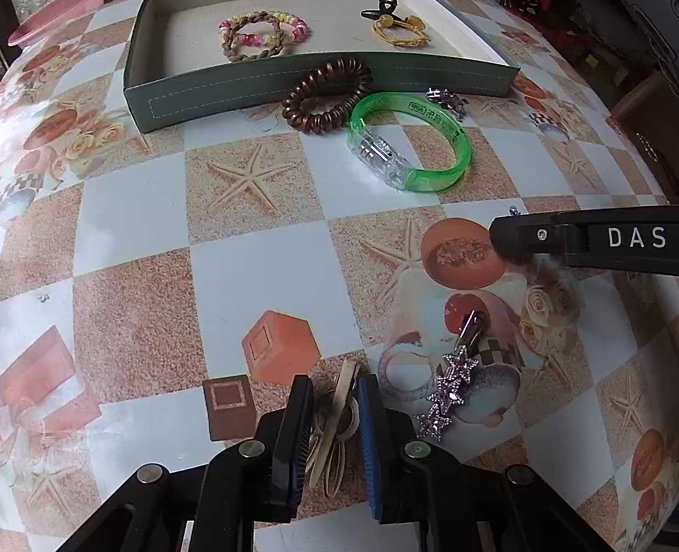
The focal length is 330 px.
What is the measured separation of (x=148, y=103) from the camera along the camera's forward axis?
0.150 meters

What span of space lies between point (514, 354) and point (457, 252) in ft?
0.198

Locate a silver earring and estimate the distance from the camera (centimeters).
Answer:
[447, 99], 20.8 centimeters

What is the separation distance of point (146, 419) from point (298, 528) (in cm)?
7.7

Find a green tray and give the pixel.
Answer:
(246,90)

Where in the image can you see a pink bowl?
(59, 20)

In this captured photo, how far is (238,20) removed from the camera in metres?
0.219

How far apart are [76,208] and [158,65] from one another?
0.442ft

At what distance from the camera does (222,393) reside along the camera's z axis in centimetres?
12.4

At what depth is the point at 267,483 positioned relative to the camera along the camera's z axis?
0.215 ft

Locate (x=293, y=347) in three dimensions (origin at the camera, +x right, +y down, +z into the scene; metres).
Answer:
(-0.019, 0.029, 0.136)

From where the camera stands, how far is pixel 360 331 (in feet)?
0.469

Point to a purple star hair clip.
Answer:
(452,384)

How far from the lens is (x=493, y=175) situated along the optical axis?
0.197 m

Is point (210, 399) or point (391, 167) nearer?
point (210, 399)

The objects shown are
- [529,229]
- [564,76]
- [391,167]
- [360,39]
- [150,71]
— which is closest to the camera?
[529,229]

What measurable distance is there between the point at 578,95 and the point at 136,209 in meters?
0.481

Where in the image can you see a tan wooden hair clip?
(334, 417)

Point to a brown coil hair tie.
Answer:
(327,93)

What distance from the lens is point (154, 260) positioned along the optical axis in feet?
0.459

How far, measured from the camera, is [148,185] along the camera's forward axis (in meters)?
0.155

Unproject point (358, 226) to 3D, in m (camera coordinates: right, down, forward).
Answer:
(0.009, -0.024, 0.163)

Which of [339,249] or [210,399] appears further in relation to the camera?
[339,249]
